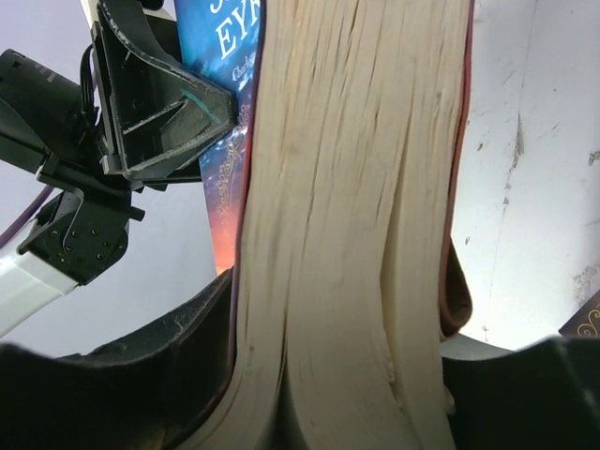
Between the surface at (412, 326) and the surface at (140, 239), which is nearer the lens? surface at (412, 326)
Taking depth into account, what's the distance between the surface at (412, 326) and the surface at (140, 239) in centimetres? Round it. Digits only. 77
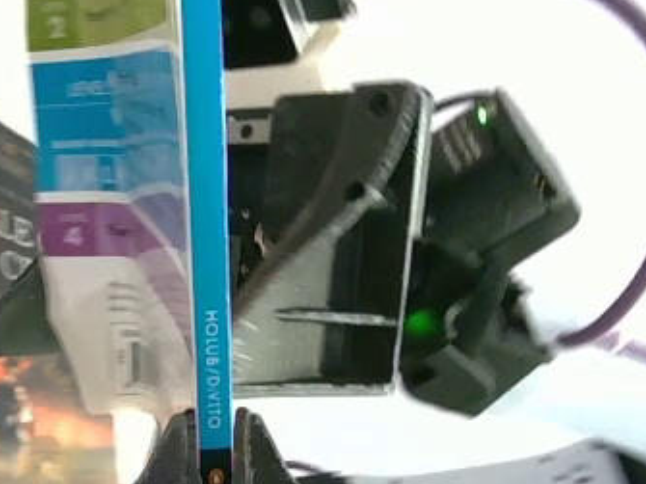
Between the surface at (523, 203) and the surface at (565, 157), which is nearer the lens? surface at (523, 203)
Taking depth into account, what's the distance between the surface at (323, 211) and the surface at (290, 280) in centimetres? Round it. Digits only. 3
